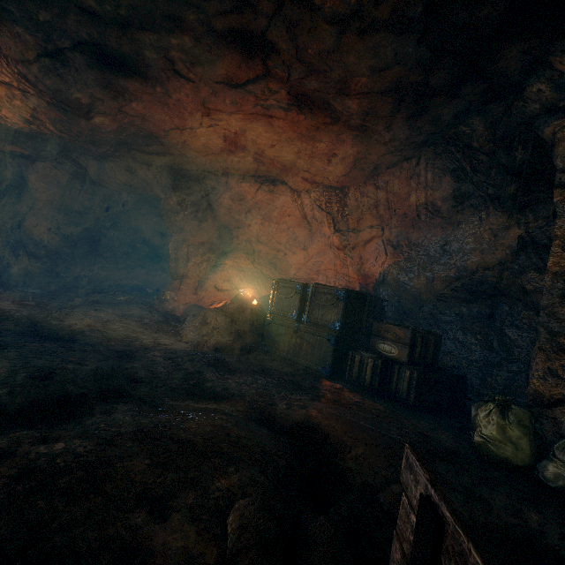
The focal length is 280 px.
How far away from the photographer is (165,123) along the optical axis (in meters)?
6.58

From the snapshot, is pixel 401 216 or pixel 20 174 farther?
pixel 20 174

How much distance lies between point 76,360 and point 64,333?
2105 mm

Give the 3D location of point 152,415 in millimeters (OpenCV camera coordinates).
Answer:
(-1277, 1303, 2770)

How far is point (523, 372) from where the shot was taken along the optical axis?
4820 millimetres

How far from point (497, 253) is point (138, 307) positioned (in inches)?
422

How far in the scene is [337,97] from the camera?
15.3 ft

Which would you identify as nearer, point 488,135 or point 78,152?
point 488,135

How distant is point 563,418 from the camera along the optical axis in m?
3.05

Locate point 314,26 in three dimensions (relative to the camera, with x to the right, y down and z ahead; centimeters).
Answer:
(41, -325, 359)

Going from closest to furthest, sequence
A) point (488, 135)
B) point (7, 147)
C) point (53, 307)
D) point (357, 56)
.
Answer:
1. point (357, 56)
2. point (488, 135)
3. point (53, 307)
4. point (7, 147)

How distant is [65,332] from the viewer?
5625 mm

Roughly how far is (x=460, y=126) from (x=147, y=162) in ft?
30.1

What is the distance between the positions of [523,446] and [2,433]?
15.8ft

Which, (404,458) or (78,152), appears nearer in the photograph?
(404,458)

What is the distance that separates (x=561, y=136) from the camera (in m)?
3.51

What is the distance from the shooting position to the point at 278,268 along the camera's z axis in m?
11.4

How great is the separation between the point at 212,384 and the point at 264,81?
4.88 m

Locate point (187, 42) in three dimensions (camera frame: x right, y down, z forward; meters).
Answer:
(-1.46, -3.68, 4.34)

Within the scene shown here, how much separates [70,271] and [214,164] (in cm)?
844

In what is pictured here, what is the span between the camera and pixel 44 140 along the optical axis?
9.25 meters

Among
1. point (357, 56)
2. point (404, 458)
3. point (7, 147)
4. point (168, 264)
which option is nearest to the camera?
point (404, 458)

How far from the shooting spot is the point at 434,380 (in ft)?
15.4
